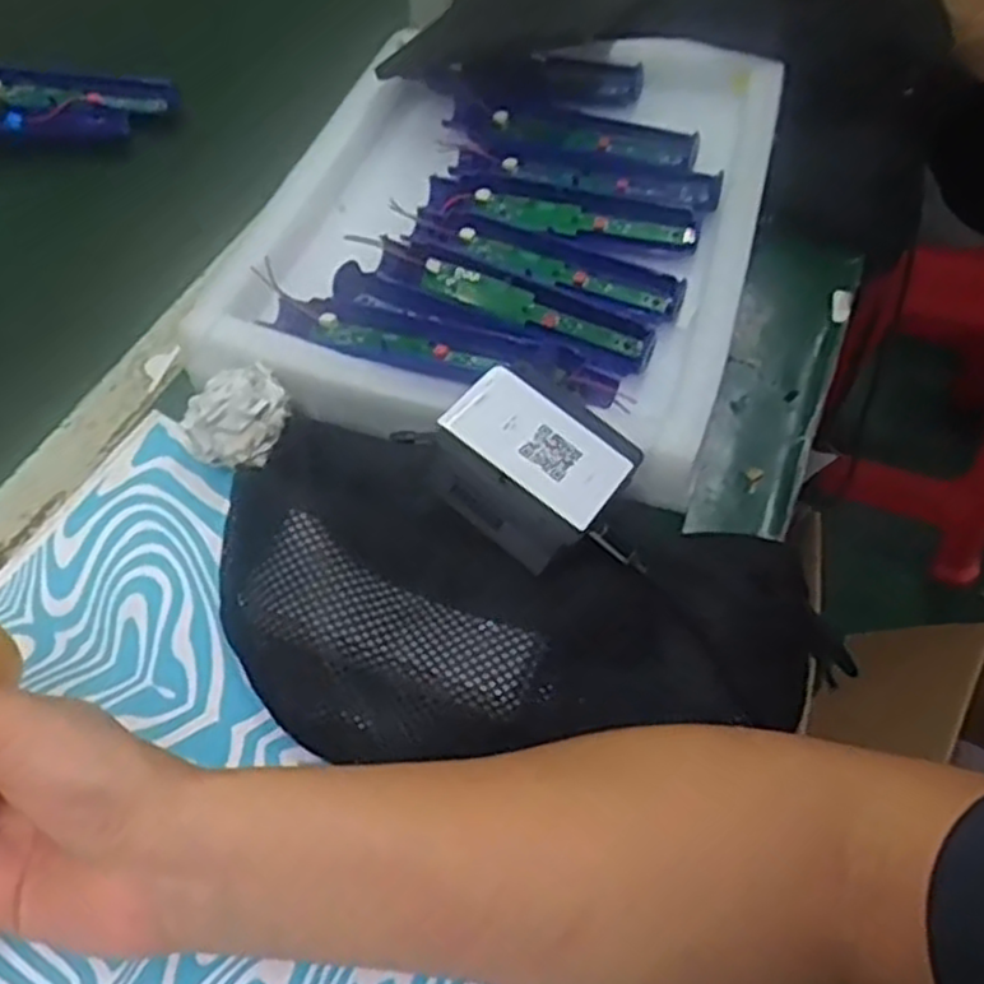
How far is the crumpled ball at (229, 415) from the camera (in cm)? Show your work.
Edges: (183, 416), (290, 415)
True size ~ 5.7 cm
Size in the image = sqrt((290 - 183)**2 + (416 - 415)**2) = 107 px
Focal length ~ 930 px
Distance = focal length * true size / size in the image = 930 * 5.7 / 107 = 49.5 cm
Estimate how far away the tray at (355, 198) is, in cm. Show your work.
Edges: (196, 300), (707, 431)
True size ~ 33.0 cm
Size in the image = sqrt((707 - 196)**2 + (431 - 300)**2) = 528 px
Distance = focal length * true size / size in the image = 930 * 33.0 / 528 = 58.1 cm
